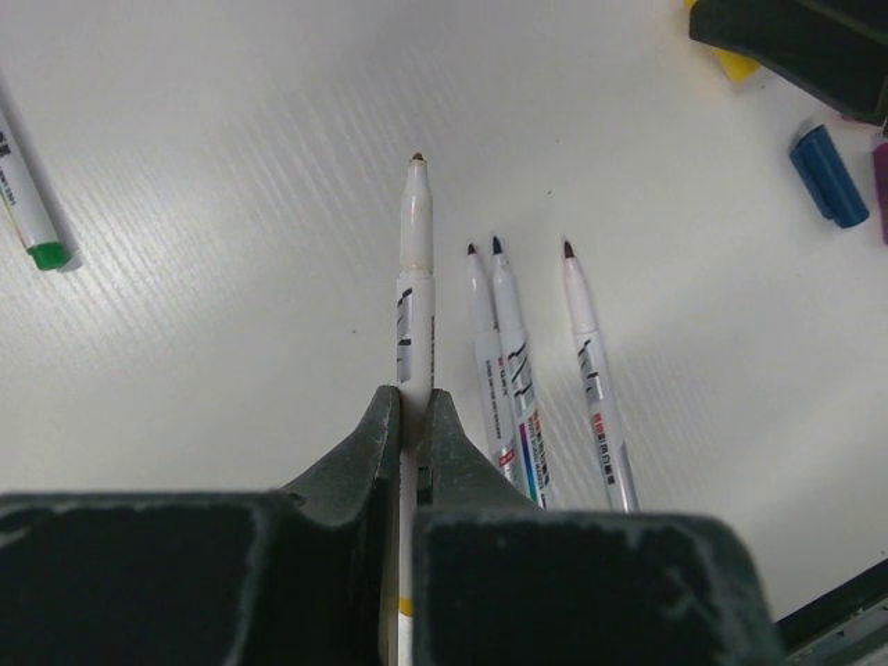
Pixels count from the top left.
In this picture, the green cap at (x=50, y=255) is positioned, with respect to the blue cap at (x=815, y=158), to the left.
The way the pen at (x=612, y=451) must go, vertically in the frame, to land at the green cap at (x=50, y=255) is up.
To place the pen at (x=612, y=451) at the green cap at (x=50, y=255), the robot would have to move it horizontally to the left in the image.
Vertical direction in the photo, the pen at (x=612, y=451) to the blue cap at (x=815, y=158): up.
